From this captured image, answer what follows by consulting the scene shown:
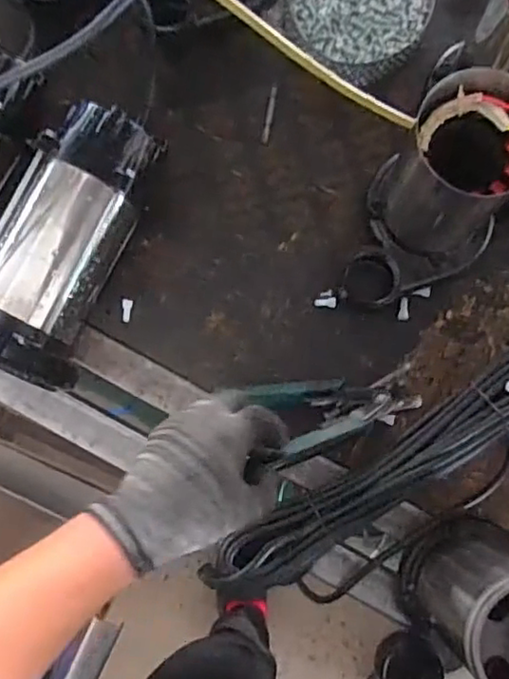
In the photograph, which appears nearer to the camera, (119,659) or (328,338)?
(328,338)

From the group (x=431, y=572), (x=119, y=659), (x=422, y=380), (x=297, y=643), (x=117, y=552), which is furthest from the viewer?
(x=297, y=643)

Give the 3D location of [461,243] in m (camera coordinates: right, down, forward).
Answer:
(0.186, -0.085, 0.568)

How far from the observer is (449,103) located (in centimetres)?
48.0

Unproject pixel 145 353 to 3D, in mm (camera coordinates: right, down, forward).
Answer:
(-103, 14, 599)

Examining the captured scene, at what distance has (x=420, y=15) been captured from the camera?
0.62m

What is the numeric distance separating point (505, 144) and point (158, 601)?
1.12 metres

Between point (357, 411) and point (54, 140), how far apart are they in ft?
1.13

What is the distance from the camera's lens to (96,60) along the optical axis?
0.65 meters

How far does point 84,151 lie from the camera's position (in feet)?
1.77

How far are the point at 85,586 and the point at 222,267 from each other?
12.72 inches

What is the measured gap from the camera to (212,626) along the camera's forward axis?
1.25 m

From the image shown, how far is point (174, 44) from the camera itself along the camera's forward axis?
2.021 ft

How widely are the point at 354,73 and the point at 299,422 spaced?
335 millimetres

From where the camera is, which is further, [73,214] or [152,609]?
[152,609]

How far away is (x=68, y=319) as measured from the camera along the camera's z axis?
1.776 feet

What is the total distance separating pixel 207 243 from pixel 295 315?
0.11 m

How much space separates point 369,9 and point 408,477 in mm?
445

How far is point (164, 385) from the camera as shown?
1.956 feet

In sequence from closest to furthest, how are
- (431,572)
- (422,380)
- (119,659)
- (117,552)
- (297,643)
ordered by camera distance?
(117,552), (431,572), (422,380), (119,659), (297,643)

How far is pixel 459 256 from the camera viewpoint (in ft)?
1.90

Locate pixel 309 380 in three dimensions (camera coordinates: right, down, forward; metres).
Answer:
(0.052, 0.039, 0.595)

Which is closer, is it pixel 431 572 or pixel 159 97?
pixel 431 572
